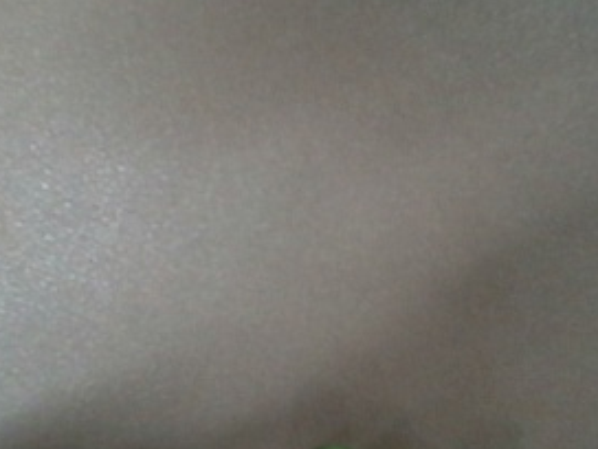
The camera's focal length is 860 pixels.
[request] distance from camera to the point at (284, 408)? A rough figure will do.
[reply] 15 cm
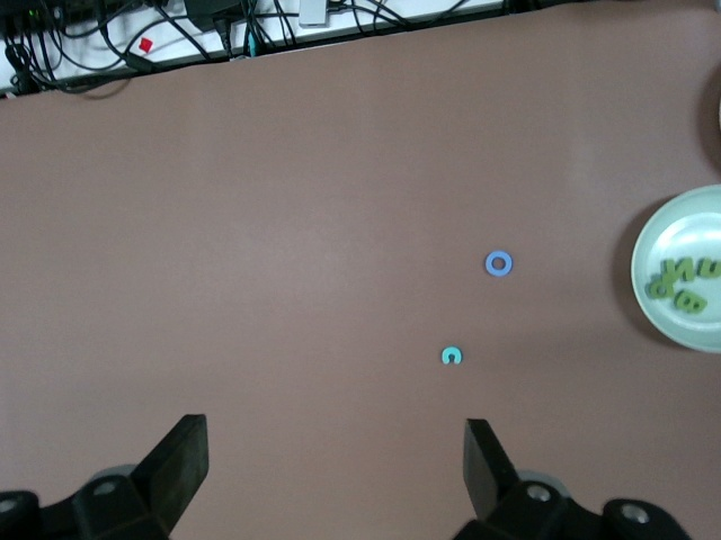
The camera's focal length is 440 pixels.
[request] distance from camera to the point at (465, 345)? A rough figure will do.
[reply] 58 cm
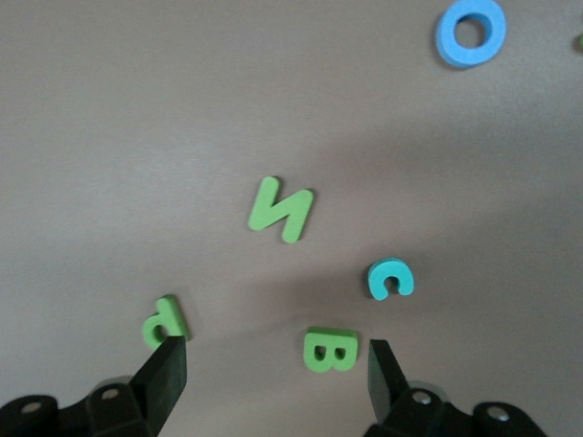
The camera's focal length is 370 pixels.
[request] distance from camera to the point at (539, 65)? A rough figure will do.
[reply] 19 cm
